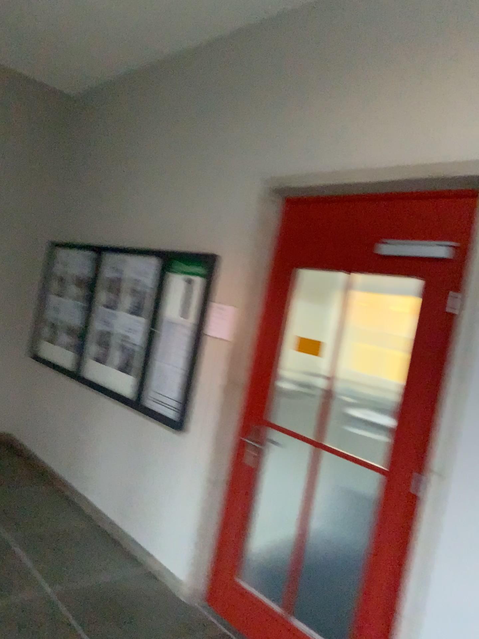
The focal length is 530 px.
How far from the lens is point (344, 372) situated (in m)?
2.59

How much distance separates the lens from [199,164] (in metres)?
3.61

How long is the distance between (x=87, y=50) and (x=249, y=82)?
61.5 inches

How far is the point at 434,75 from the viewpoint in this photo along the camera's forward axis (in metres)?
2.37

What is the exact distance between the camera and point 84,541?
347 cm

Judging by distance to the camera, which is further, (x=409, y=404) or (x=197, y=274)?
(x=197, y=274)

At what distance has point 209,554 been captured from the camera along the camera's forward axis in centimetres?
302

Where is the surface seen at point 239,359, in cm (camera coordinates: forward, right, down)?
(303, 0, 27)

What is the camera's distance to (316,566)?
2559 mm

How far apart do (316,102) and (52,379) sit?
3.36 metres

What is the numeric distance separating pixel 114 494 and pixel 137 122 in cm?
291

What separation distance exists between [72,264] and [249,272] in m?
2.33

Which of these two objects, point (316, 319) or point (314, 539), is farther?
point (316, 319)

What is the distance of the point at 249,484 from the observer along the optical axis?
294 centimetres

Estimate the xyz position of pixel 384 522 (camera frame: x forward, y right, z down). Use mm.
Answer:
(2277, 628, 902)

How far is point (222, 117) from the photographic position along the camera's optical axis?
3.50 meters

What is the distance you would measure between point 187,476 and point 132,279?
1.57 m

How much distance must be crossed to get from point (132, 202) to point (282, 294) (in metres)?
1.83

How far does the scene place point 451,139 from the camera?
7.43 ft

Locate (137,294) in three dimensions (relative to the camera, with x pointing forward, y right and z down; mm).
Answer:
(3941, -757, -134)

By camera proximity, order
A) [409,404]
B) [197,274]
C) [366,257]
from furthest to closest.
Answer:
1. [197,274]
2. [366,257]
3. [409,404]

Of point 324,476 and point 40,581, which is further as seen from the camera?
point 40,581

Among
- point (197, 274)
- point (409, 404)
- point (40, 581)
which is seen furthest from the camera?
point (197, 274)
